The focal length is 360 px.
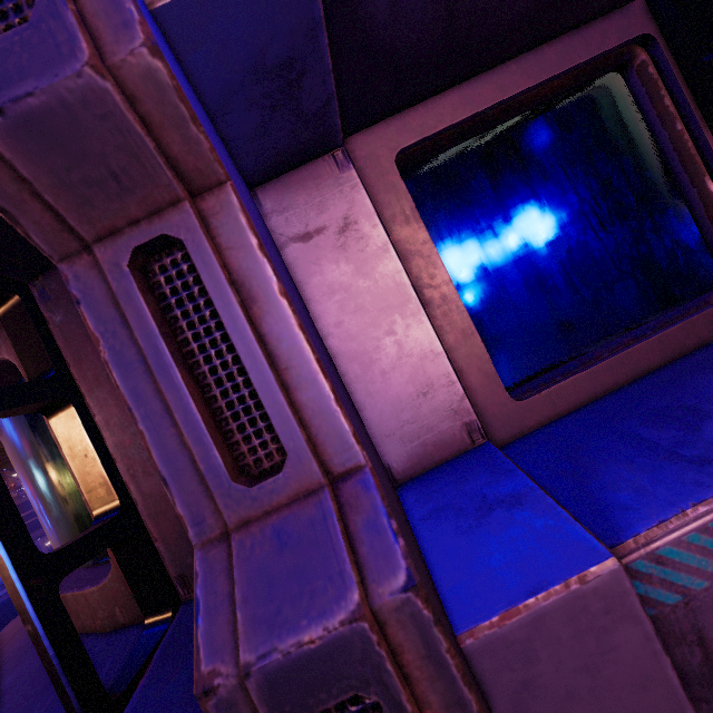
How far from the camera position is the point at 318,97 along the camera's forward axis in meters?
1.11

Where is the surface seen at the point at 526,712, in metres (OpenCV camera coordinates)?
(0.36, 0.75, 0.75)

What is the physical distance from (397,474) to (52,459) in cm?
177

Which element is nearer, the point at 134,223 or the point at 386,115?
the point at 134,223

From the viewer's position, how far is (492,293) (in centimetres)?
162

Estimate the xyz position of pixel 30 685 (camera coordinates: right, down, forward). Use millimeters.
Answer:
(-1358, 1372, 1485)

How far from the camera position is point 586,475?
113 cm

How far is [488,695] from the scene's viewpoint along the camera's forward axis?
0.75m

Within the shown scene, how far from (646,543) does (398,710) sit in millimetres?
743

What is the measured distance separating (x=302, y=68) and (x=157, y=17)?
0.37m

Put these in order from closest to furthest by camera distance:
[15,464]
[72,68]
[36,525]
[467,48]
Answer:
[72,68], [467,48], [15,464], [36,525]

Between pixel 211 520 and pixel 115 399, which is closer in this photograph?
pixel 211 520

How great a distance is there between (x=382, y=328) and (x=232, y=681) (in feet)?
3.31

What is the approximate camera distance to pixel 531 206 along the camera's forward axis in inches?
63.9

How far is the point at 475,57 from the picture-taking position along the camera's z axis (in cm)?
137

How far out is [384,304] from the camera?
1308 mm

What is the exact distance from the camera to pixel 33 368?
1335 millimetres

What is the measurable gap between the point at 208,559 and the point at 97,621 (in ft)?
4.39

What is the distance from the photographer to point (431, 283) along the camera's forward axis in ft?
4.70

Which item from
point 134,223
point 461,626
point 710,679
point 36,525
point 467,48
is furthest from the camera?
point 36,525

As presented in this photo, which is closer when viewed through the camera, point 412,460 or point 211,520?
point 211,520

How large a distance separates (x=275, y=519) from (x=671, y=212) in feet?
6.88

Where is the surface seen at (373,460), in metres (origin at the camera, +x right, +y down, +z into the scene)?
(0.04, 0.26, 0.89)
